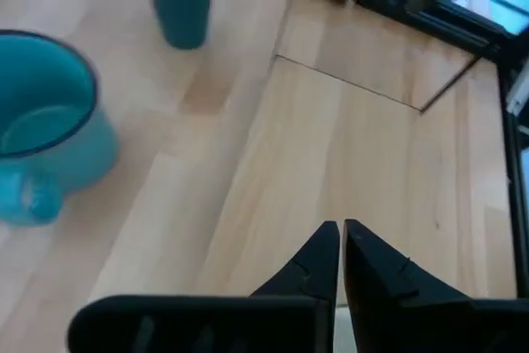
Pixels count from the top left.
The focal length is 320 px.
to get centred horizontally in the frame, the handle needs to go right.
The gripper lines up with the teal mug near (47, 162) by moving to the left.
